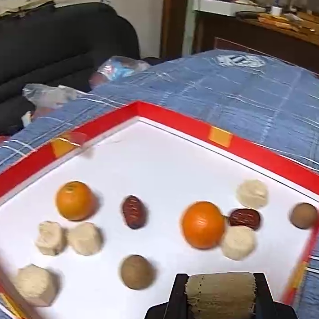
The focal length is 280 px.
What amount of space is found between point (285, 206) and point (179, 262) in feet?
0.405

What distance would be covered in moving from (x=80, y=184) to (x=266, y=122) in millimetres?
263

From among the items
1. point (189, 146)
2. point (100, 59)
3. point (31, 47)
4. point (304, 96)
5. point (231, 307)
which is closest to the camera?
point (231, 307)

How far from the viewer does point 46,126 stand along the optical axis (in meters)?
0.360

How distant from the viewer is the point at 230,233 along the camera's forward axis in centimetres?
19.8

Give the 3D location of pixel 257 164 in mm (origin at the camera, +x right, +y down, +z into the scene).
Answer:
(106, 4, 289)

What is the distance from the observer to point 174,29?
1393 mm

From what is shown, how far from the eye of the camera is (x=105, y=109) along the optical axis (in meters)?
0.401

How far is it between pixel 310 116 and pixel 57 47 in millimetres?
1042

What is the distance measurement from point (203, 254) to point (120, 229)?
7.0 cm

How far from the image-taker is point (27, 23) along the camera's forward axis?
991 millimetres

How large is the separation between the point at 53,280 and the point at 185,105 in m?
0.300

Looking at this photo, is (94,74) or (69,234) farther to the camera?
(94,74)

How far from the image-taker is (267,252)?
0.657 ft

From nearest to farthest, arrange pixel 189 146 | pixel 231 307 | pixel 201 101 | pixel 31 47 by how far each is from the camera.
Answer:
pixel 231 307 → pixel 189 146 → pixel 201 101 → pixel 31 47

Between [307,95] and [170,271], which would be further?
[307,95]

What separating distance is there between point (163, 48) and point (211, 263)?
1.431m

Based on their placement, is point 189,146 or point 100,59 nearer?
point 189,146

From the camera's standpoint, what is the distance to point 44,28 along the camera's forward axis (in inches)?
40.32

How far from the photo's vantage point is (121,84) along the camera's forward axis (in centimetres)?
47.8

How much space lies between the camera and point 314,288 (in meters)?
0.172

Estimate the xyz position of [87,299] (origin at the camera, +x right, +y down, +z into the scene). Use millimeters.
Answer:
(-53, 92, 169)

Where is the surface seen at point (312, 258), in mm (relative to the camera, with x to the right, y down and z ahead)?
(128, 81, 197)
